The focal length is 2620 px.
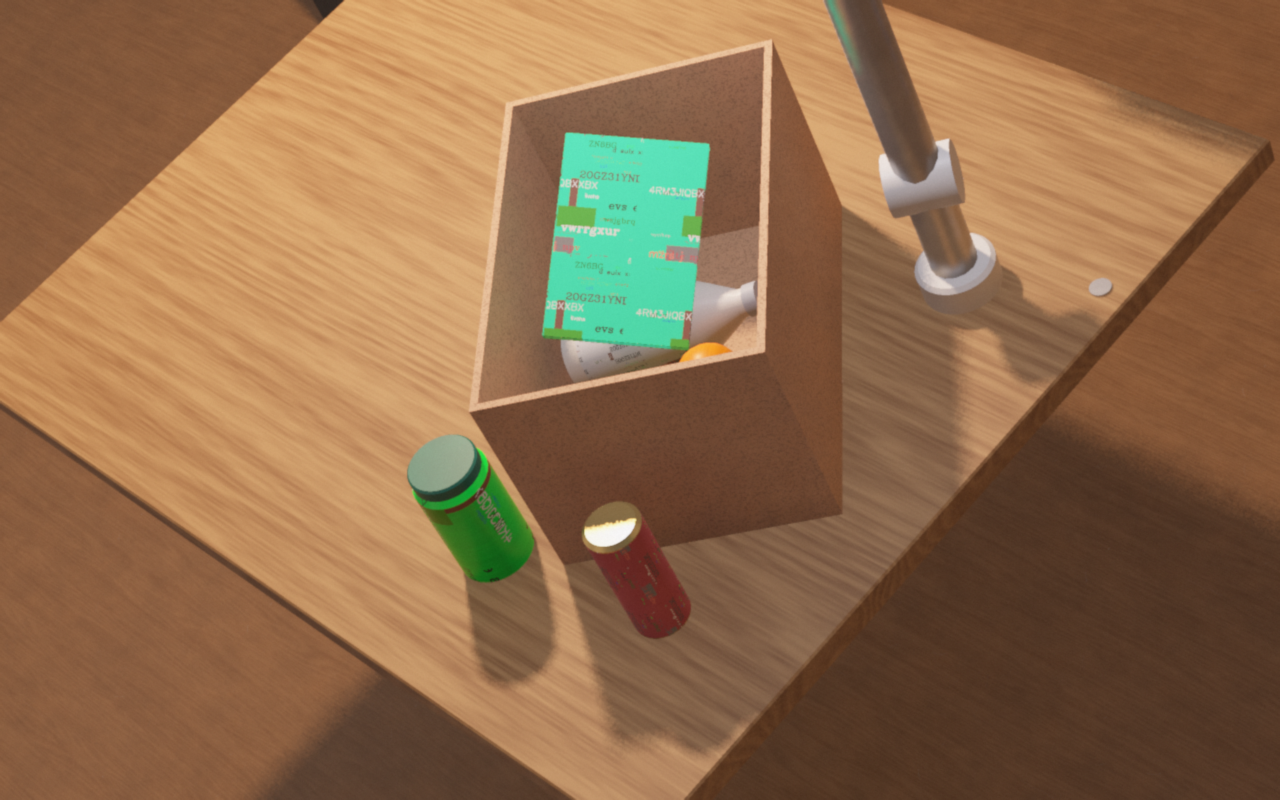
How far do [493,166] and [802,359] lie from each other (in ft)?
2.021

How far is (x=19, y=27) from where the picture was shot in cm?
467.6

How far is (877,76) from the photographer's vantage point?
2178 mm

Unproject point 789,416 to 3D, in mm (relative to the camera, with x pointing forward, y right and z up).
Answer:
(2180, 124, -14)

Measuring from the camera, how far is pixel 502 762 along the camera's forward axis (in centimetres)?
322.5

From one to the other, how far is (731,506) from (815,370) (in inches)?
5.48

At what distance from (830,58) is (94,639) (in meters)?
1.499

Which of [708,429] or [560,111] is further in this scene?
[560,111]

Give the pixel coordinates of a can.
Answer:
(636, 569)

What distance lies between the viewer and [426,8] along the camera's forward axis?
2.963 meters

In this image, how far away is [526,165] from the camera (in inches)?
96.18

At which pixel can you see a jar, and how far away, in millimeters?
(470, 508), 2287 millimeters

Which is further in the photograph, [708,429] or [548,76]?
[548,76]

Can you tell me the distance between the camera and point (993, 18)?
378.9 cm

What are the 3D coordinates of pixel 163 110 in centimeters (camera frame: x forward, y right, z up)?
(435.9, -79.2, 48.1)

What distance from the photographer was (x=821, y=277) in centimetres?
237.6

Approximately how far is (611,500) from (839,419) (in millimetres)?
222

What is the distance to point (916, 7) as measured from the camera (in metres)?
3.864

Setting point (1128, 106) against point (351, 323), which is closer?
point (1128, 106)
